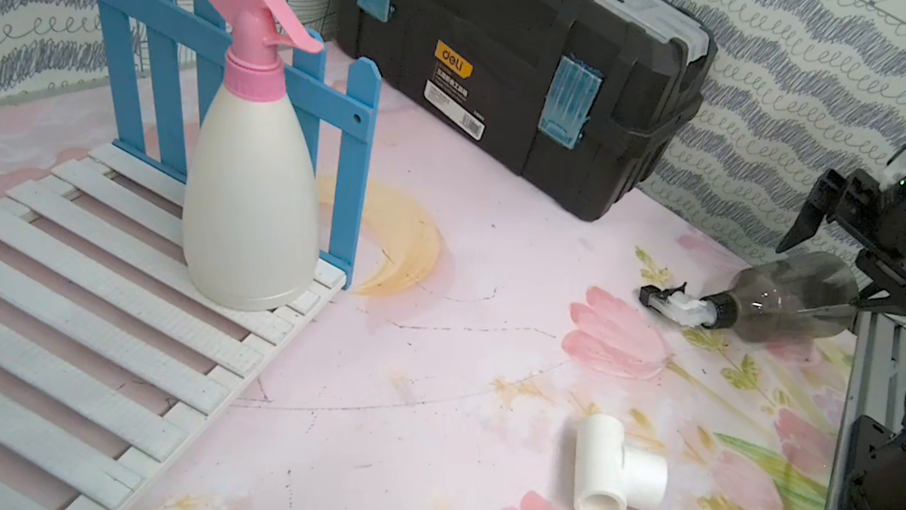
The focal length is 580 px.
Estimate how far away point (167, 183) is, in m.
0.442
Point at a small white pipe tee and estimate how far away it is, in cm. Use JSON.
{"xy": [618, 472], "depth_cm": 37.9}
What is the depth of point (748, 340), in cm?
58.4
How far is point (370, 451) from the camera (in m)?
0.372
